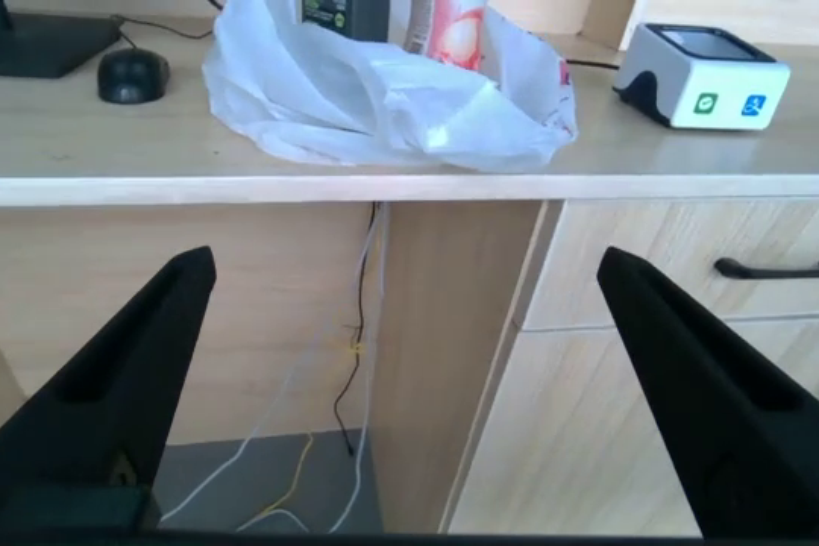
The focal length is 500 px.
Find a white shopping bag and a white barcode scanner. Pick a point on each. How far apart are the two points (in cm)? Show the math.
White shopping bag: at (338, 100), depth ≈ 29.0 cm
White barcode scanner: at (699, 78), depth ≈ 40.5 cm
Difference across the image ≈ 29.7 cm
Depth difference = 40.5 - 29.0 = 11.5 cm
Total distance = √(difference across the image² + depth difference²) = √(29.7² + 11.5²) = 31.8 cm
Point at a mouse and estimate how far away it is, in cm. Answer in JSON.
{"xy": [134, 69], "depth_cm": 38.3}
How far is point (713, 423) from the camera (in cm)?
8.6
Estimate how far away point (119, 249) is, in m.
0.810
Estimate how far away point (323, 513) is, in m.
1.039
